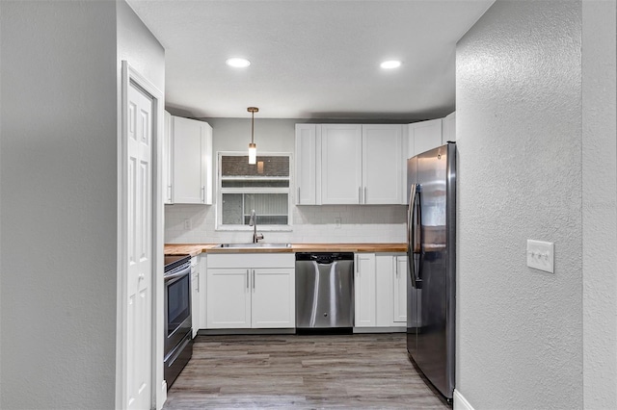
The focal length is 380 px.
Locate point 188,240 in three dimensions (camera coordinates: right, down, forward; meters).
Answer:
(-1.42, 0.42, 4.55)

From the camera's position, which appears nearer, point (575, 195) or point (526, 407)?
point (575, 195)

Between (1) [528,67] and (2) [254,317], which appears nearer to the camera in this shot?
(1) [528,67]

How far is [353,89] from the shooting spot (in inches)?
136

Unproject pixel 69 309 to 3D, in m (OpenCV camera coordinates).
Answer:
(-1.14, 0.50, 1.84)

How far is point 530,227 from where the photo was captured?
64.7 inches

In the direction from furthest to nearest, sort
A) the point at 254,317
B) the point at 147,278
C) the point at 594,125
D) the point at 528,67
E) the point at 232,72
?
the point at 254,317, the point at 232,72, the point at 147,278, the point at 528,67, the point at 594,125

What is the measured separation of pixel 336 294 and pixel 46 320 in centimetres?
267

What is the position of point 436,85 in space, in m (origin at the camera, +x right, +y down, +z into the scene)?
(1.10, -1.04, 3.32)

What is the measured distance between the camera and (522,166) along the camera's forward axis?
5.64ft

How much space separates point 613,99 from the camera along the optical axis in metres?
1.26

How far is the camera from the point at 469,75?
2254 millimetres

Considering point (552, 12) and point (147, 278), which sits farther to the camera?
point (147, 278)

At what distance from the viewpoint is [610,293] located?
1.27 metres

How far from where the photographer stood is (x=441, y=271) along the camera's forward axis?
2.56 m

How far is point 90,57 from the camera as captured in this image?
1871 millimetres

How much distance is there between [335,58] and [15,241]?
7.18 ft

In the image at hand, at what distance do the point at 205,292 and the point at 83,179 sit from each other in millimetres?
2308

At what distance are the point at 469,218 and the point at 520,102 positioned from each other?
0.76 meters

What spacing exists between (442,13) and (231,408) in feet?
8.85

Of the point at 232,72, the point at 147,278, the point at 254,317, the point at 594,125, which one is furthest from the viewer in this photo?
the point at 254,317

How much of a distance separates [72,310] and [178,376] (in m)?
1.42

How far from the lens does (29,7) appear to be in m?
1.89
